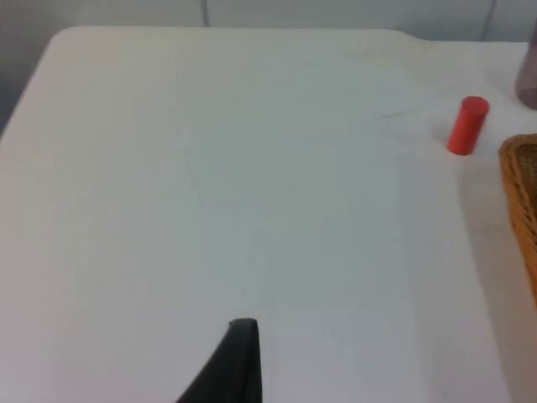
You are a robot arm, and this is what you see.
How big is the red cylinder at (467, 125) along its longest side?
0.066 m

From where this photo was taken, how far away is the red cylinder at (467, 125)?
0.560 m

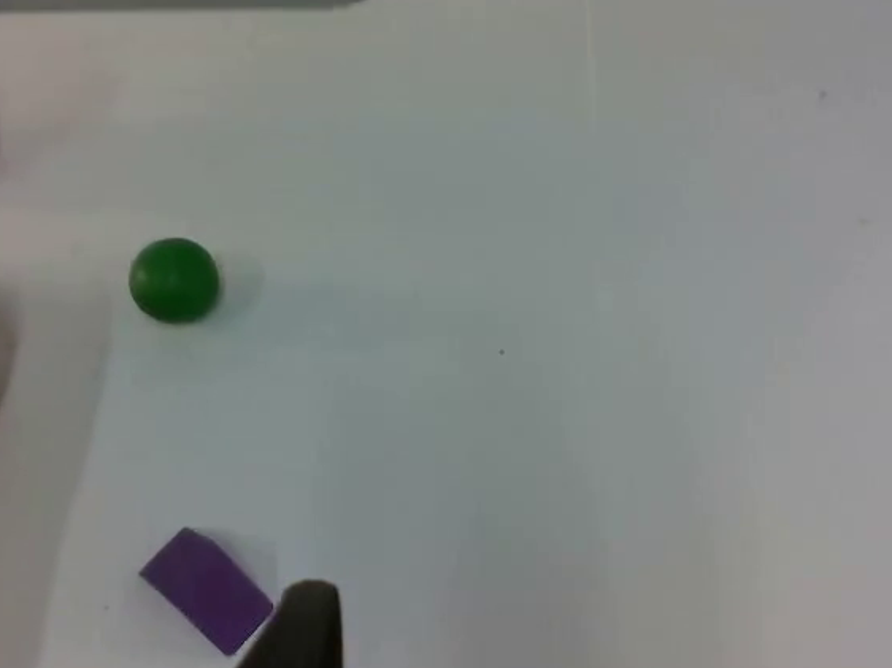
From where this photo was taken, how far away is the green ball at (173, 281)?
0.488 m

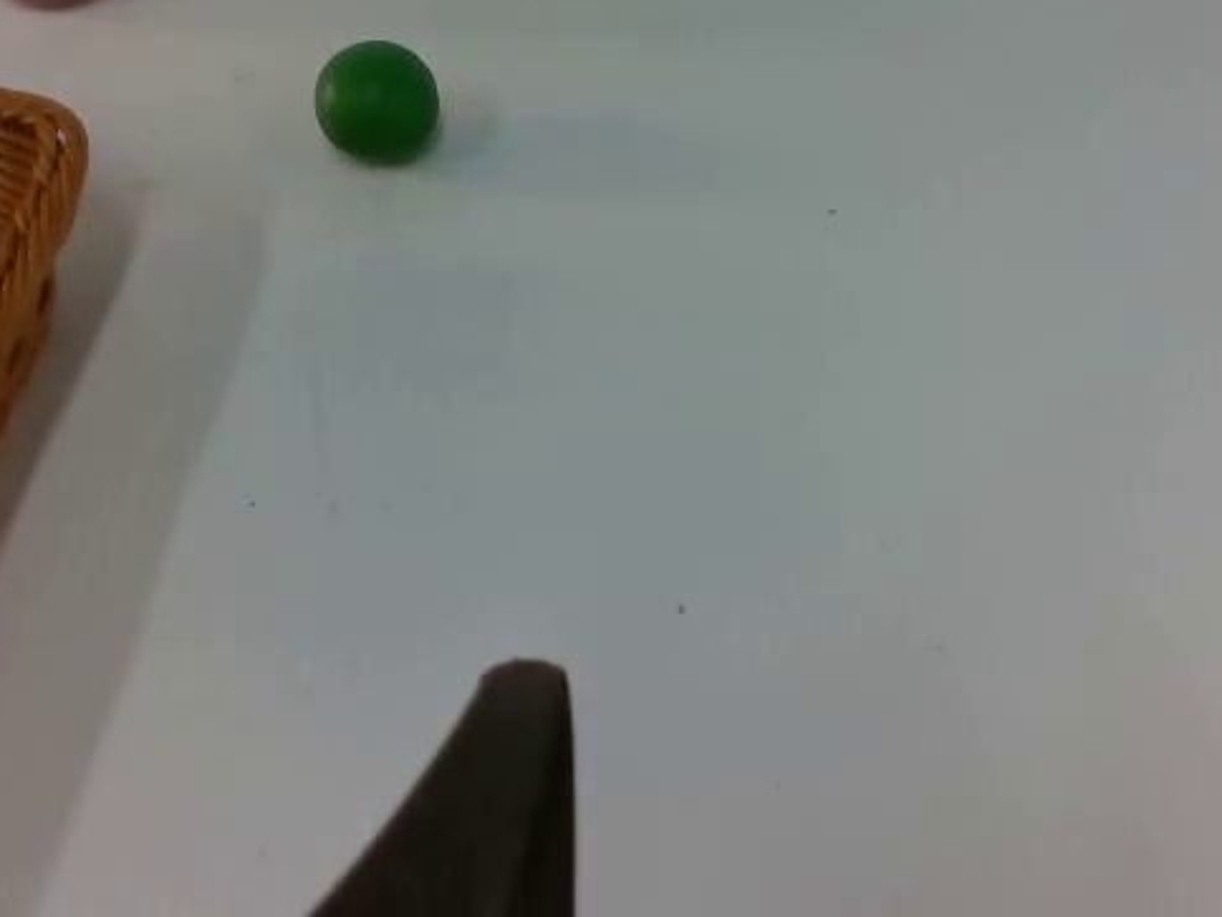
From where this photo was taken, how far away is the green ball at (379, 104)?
0.551 m

